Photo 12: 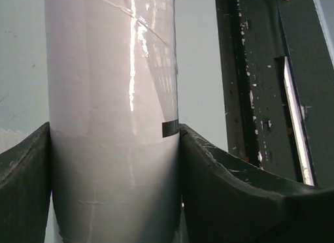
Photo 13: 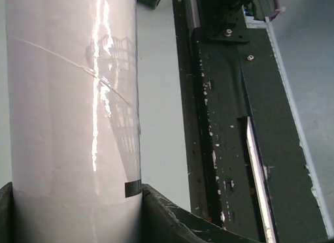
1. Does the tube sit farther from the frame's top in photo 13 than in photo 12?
Yes
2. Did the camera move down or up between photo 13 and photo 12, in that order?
Down
